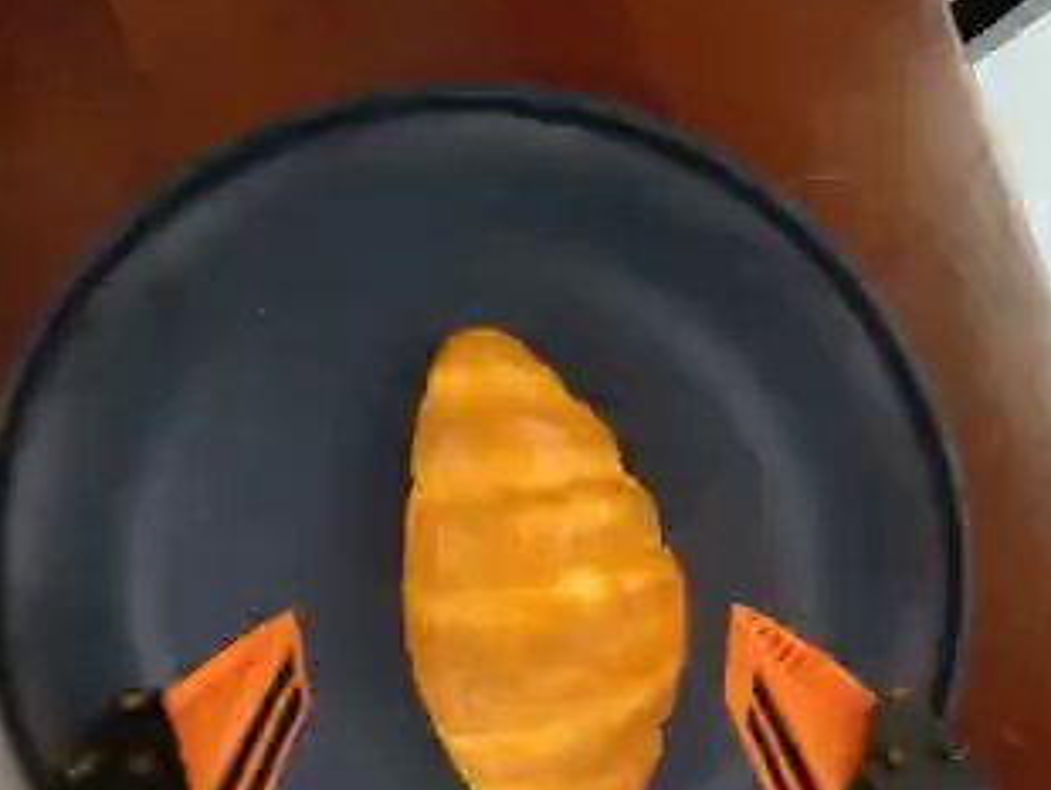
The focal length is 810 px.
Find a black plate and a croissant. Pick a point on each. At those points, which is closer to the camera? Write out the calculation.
Black plate: at (205, 418), depth ~ 21.8 cm
Croissant: at (544, 588), depth ~ 17.7 cm
Compare the depths: 17.7 < 21.8
Closer: croissant
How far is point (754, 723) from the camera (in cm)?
17.2
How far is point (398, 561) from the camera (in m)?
0.225
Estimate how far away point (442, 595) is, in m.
0.183
